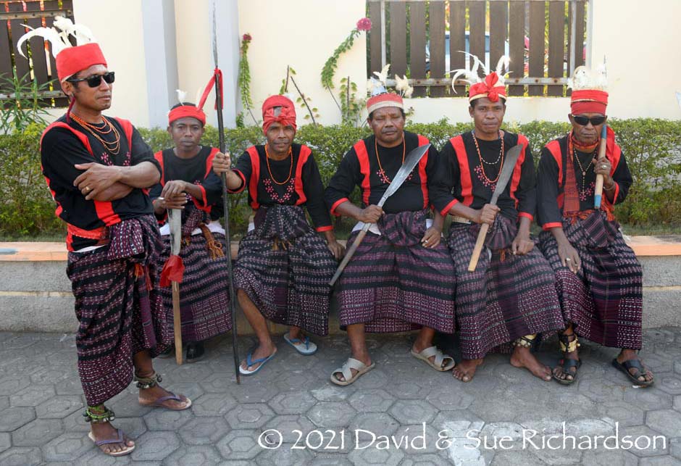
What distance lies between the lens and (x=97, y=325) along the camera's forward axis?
3.17m

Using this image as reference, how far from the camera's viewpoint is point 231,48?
6.24 meters

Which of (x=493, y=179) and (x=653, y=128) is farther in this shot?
(x=653, y=128)

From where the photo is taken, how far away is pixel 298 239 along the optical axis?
4.40 m

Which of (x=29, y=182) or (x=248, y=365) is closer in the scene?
(x=248, y=365)

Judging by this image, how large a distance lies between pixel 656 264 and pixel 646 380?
3.78 feet

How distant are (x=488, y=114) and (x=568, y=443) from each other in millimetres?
2198

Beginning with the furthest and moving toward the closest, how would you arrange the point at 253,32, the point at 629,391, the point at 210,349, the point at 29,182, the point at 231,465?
the point at 253,32 > the point at 29,182 > the point at 210,349 > the point at 629,391 > the point at 231,465

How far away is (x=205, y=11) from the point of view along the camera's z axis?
6414 millimetres

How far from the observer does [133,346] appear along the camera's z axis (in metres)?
3.45

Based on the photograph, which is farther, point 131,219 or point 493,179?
point 493,179

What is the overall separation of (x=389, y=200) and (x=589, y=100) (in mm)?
1543

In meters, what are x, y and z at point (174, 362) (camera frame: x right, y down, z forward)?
(-1.21, 0.95, 4.30)

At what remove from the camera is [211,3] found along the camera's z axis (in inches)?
240

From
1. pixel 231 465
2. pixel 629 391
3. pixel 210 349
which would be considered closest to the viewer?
pixel 231 465

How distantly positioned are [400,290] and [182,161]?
1.90 m

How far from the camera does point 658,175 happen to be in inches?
200

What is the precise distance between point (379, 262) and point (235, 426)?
147cm

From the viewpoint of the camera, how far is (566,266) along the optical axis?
4047 millimetres

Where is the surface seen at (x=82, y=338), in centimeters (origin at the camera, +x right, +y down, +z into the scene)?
(-139, 57, 317)

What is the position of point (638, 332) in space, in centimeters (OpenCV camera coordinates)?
(197, 66, 389)

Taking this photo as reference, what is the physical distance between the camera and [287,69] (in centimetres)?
657

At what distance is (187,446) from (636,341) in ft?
9.55
